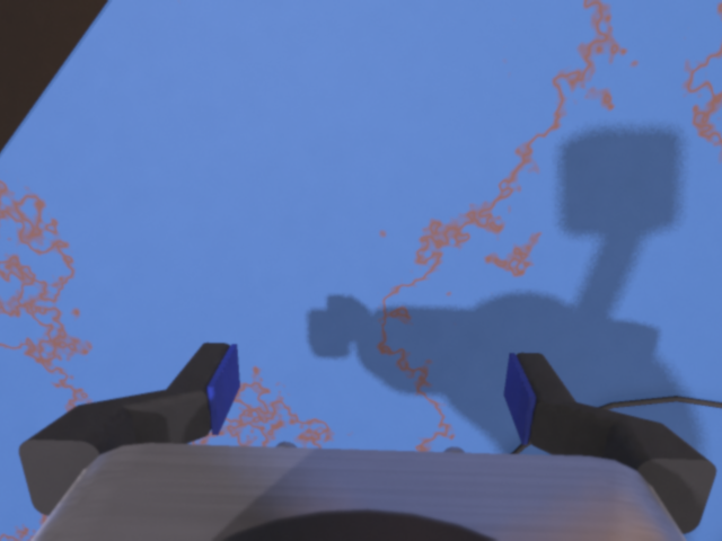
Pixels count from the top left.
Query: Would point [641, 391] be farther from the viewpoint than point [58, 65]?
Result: no
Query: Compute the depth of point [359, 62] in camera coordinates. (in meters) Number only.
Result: 0.213
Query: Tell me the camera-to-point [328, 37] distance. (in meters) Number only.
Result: 0.211
